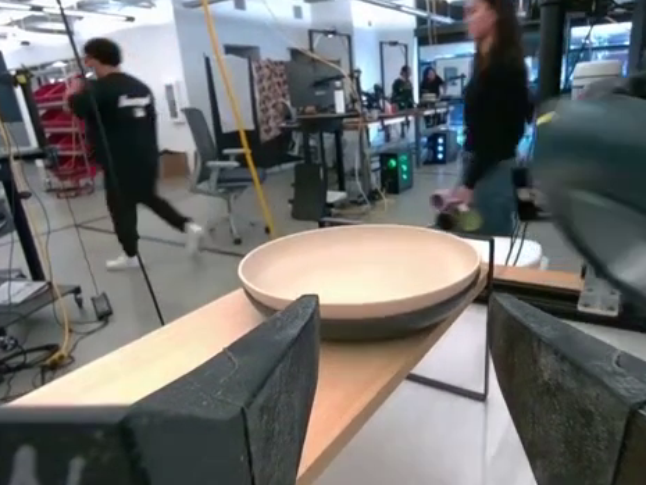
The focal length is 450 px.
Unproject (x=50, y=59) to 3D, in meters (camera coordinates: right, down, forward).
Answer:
(-3.129, -2.121, 5.479)

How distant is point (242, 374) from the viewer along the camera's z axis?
6.9 centimetres

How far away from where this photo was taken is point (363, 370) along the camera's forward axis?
0.286 metres

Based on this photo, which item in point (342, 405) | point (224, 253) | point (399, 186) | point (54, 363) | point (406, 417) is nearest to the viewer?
point (342, 405)

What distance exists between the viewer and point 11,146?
2.453m

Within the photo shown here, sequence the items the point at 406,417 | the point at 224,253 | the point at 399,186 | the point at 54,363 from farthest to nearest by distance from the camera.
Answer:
1. the point at 399,186
2. the point at 224,253
3. the point at 54,363
4. the point at 406,417

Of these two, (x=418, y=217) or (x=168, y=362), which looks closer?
(x=168, y=362)

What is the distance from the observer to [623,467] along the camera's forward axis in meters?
0.057

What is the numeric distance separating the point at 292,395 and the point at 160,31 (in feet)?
21.307

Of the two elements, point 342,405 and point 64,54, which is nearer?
point 342,405

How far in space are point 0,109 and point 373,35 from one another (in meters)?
3.959

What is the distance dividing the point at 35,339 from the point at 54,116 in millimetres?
3836

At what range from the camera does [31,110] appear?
259.0cm

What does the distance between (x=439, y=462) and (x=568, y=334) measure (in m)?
0.369

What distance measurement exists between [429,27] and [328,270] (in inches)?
215.47

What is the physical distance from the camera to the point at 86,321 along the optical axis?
8.763 ft

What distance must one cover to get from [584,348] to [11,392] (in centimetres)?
252.6

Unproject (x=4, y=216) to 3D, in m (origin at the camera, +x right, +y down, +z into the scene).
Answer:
(-1.843, -0.154, 2.786)

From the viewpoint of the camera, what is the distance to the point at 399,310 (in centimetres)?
29.0

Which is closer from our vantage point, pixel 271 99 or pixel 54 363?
pixel 54 363

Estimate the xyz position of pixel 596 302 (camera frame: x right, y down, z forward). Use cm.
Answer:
(38.4, 8.4, 59.4)

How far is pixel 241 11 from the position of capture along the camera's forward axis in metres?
5.449

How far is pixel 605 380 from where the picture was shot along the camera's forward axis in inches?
2.39
